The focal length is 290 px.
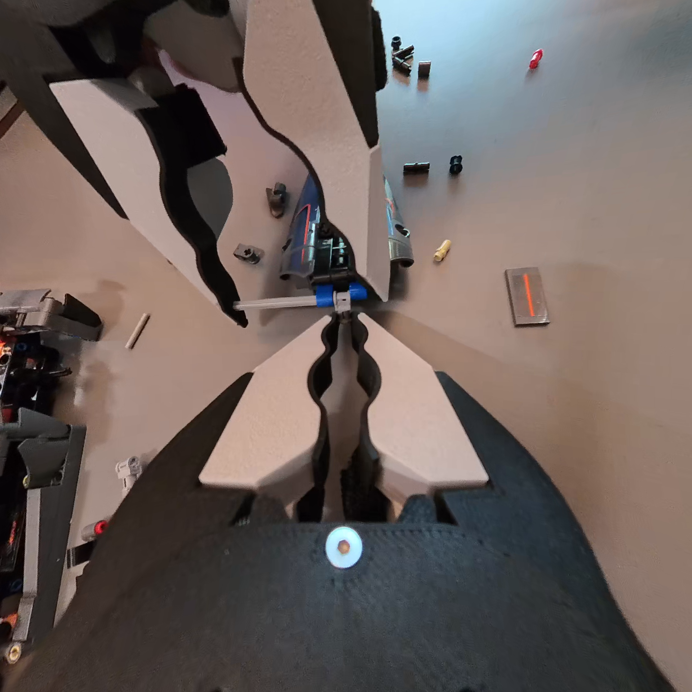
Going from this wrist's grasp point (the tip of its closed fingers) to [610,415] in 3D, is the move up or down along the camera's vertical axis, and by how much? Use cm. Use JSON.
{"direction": "down", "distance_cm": 4.7}

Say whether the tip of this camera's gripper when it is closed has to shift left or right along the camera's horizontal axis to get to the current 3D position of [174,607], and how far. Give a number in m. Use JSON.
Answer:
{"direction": "left", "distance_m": 0.025}

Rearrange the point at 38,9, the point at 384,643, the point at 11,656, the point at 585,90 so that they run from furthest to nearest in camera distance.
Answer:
the point at 585,90
the point at 11,656
the point at 38,9
the point at 384,643

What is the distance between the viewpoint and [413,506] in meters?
0.06

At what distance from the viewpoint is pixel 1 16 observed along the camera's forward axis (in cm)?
7.5

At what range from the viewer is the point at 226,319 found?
17.7cm

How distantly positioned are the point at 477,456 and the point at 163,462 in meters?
0.07

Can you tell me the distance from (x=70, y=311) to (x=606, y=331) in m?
0.29

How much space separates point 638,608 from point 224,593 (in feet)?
0.53

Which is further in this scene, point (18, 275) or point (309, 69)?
point (18, 275)

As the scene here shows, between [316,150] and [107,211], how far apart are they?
218 mm

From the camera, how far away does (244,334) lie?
0.564ft

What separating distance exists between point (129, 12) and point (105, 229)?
0.600 feet

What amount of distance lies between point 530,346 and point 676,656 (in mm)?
123

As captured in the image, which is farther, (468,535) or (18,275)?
(18,275)

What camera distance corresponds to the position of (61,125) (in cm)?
9.2

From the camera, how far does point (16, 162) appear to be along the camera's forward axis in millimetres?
252

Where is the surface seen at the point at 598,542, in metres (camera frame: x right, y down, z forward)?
(0.104, 0.081, 0.119)

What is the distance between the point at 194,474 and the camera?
6.4cm

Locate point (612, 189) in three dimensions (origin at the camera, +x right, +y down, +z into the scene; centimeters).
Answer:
(14.9, -8.7, 16.2)

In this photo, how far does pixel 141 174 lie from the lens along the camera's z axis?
99 mm

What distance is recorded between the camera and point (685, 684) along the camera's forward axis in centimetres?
10.4

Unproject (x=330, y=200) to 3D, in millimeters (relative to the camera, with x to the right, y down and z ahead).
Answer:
(-5, -49, 99)

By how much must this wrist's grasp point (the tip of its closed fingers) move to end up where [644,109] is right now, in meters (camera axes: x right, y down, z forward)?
(0.178, -0.126, 0.022)

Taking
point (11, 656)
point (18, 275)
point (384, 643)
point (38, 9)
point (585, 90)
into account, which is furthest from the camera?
point (18, 275)

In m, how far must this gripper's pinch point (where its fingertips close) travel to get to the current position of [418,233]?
0.07

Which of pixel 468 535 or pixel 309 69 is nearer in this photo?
pixel 468 535
